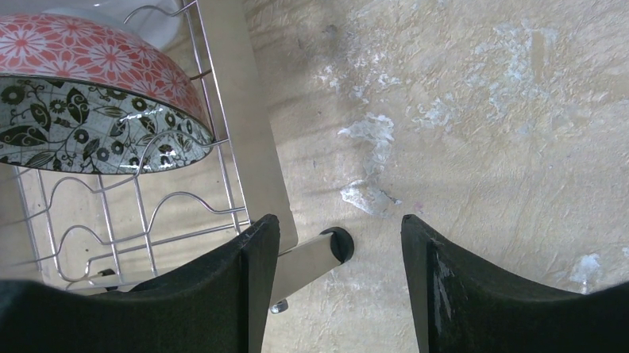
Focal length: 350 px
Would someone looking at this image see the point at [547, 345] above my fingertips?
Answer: no
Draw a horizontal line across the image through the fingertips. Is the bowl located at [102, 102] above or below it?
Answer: above
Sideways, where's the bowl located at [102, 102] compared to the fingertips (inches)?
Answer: 5.6 inches left
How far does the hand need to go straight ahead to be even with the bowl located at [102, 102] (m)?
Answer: 0.086 metres
